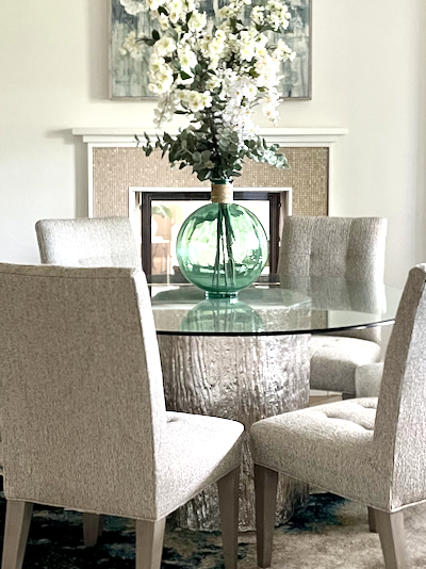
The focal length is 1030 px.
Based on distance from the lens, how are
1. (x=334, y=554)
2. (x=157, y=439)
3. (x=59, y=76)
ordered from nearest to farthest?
1. (x=157, y=439)
2. (x=334, y=554)
3. (x=59, y=76)

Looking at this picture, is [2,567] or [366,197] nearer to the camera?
[2,567]

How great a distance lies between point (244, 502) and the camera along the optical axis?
3.25 meters

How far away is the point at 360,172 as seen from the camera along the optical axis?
5.04m

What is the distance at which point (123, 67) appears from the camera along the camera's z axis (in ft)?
16.0

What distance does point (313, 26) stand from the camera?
4943 mm

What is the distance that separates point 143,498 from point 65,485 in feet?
0.70

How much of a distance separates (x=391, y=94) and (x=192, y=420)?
2709 mm

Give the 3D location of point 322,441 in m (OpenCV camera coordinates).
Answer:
(0.28, 0.40, 2.68)

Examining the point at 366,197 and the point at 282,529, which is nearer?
the point at 282,529

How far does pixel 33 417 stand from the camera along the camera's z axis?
8.27ft

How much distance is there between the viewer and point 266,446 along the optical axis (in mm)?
2840

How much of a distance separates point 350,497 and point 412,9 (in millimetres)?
3063

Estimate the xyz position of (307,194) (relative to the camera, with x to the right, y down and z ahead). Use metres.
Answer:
(0.46, -0.44, 5.03)

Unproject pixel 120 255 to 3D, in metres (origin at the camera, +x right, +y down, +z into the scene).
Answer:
(-0.37, -0.12, 4.17)

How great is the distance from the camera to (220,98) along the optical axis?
3.16 meters

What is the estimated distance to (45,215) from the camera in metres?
5.01

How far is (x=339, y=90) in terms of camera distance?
5.00 m

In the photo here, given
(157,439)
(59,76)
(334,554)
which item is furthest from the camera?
(59,76)

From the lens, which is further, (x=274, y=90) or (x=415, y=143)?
(x=415, y=143)

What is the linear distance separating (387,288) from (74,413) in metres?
1.54

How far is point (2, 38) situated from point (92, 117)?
0.57m

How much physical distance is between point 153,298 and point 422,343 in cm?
121
